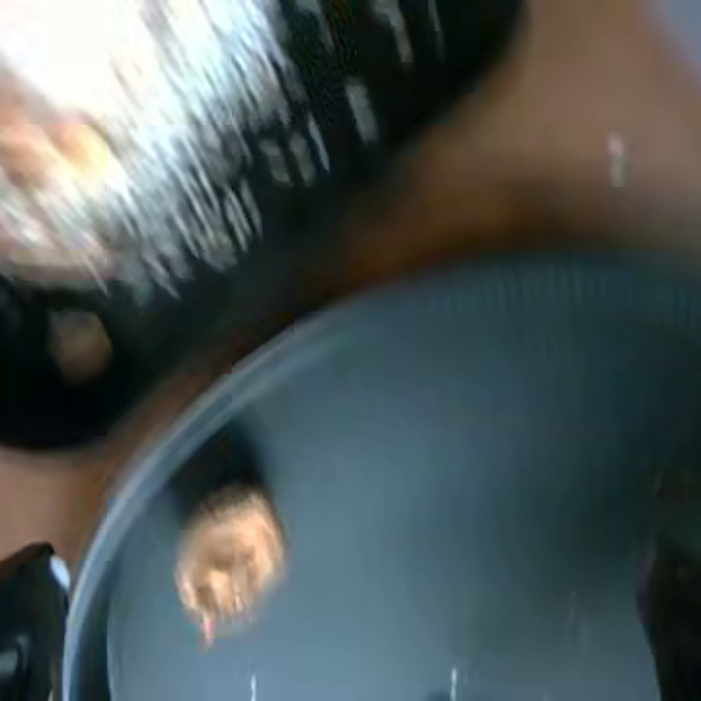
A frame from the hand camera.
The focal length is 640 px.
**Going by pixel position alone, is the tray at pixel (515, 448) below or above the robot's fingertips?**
The tray at pixel (515, 448) appears above the robot's fingertips in the image.

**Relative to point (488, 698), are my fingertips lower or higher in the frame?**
In the frame, the fingertips appear higher than point (488, 698).

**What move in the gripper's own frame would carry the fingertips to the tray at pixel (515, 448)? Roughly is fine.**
In the end effector's own frame, reaching the tray at pixel (515, 448) takes a move of 0.06m to the right, 0.07m down and 0.14m forward.

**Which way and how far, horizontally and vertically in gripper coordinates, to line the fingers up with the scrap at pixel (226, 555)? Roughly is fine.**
In the gripper's own frame, pointing the fingers straight at the scrap at pixel (226, 555) calls for a shift of 0.05m to the left and 0.10m down.

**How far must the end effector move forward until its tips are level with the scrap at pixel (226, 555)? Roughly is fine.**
Along the gripper's pointing direction, the scrap at pixel (226, 555) lies ahead of the fingertips by 0.11m.

